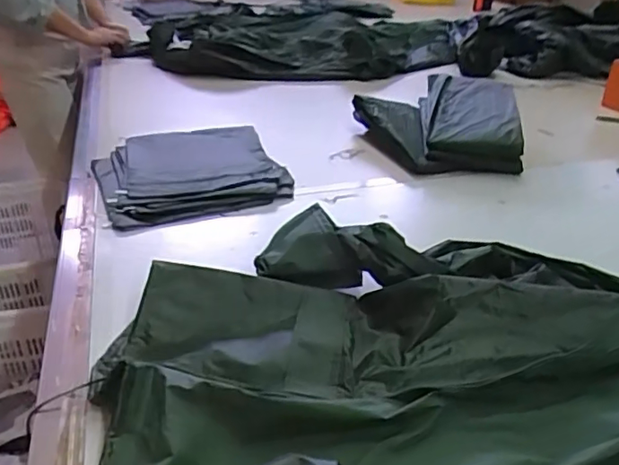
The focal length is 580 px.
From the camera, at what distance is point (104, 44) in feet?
5.60

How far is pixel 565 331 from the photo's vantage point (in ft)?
2.12

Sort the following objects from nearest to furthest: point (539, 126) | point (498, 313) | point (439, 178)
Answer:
1. point (498, 313)
2. point (439, 178)
3. point (539, 126)

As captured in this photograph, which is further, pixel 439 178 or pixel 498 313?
pixel 439 178

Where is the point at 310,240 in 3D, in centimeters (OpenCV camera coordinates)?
(0.2, 1.0, 72.7)

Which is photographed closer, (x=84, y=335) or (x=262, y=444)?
(x=262, y=444)

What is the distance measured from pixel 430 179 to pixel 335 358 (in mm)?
578

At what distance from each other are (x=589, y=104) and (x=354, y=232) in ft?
3.58

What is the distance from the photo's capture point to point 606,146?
129.5 cm

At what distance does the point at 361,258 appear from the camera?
2.299 ft

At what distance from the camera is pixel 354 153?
1.16 m

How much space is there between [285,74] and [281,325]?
113.0 cm

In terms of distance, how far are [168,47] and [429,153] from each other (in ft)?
3.35

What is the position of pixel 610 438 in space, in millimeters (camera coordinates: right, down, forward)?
(277, 190, 531)

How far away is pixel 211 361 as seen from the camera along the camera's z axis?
612 millimetres

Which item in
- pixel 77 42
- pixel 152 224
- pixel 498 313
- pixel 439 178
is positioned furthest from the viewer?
pixel 77 42

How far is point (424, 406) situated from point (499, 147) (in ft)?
2.24

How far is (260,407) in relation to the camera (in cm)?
54.3

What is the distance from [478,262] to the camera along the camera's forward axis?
0.72m

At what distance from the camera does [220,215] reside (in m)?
0.94

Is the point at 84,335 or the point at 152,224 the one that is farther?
the point at 152,224

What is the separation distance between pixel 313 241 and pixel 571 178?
631 millimetres

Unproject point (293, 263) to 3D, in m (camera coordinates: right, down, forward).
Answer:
(-0.020, 0.039, 0.717)
